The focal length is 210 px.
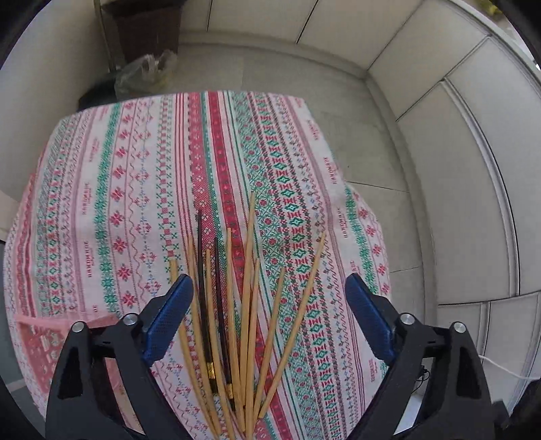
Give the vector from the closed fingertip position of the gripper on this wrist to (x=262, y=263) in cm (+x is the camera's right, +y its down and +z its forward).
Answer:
(-0.9, 1.0, 8.8)

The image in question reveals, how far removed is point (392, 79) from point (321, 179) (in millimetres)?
860

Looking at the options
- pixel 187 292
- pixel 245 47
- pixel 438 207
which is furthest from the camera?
pixel 245 47

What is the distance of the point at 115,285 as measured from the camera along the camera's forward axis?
16.9 cm

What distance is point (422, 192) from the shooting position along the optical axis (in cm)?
61.5

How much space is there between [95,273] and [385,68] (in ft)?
3.92

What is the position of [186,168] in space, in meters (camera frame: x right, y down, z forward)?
(-0.095, -0.059, 0.217)

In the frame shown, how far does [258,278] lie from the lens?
0.697ft

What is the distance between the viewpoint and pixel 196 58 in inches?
24.50

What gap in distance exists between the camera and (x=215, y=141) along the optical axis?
23.6 cm

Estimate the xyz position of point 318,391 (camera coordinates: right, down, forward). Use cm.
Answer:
(5.9, 21.2, 19.0)

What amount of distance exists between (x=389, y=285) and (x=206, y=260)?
0.25 meters

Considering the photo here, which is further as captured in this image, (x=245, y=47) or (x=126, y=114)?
(x=245, y=47)

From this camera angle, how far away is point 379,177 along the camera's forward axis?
67.7 cm

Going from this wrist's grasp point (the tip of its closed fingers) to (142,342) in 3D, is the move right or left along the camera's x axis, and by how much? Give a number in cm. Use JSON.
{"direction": "left", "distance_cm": 4.6}

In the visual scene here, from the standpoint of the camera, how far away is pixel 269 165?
246 mm

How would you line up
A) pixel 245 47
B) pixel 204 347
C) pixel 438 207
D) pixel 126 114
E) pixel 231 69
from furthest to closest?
1. pixel 245 47
2. pixel 231 69
3. pixel 438 207
4. pixel 126 114
5. pixel 204 347

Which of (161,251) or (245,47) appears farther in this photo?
(245,47)

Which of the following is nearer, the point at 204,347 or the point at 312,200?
the point at 204,347

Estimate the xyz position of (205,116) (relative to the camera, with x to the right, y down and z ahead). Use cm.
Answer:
(-8.6, -13.7, 24.2)

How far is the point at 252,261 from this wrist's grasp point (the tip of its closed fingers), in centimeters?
8.6

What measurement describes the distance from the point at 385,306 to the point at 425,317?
0.80 meters

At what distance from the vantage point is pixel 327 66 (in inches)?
32.32

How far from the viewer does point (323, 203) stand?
0.25 meters

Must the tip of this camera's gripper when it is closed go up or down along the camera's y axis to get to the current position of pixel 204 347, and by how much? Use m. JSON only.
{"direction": "down", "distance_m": 0.094}

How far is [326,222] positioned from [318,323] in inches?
4.75

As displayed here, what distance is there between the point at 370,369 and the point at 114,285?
33.8 cm
